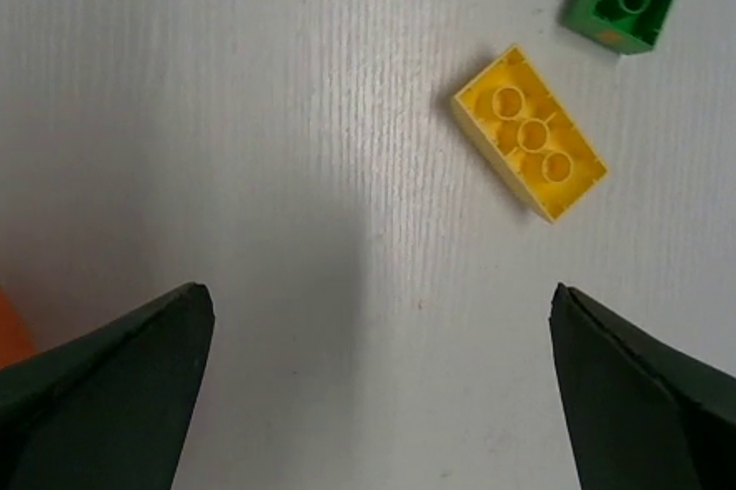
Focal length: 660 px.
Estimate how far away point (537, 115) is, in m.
0.255
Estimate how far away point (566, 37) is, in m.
0.268
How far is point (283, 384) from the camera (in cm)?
26.1
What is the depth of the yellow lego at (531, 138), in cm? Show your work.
Physical size: about 6.1 cm
Edge pixels: (480, 75), (579, 196)
Size in pixels = sqrt((579 - 480)^2 + (196 - 75)^2) = 156 px
Distance from the camera = focal length * physical size / size in pixels = 660 * 6.1 / 156 = 25.8 cm
